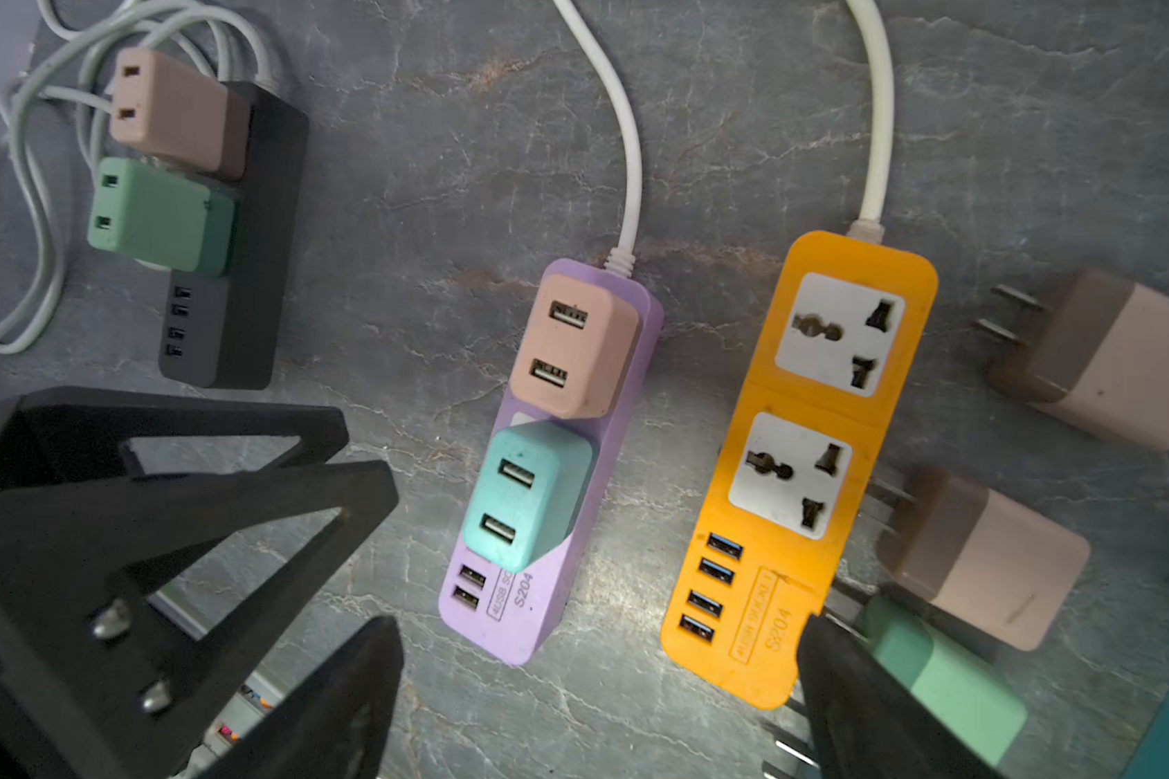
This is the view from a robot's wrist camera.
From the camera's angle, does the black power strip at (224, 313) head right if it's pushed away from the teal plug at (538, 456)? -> No.
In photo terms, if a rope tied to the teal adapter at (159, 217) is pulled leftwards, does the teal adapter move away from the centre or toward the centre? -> Away from the centre.
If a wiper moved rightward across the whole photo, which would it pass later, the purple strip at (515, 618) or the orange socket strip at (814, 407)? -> The orange socket strip.
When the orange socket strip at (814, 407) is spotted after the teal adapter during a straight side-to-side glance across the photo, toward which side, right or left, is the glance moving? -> Right.
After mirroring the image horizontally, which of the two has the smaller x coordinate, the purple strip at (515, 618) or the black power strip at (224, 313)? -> The purple strip.
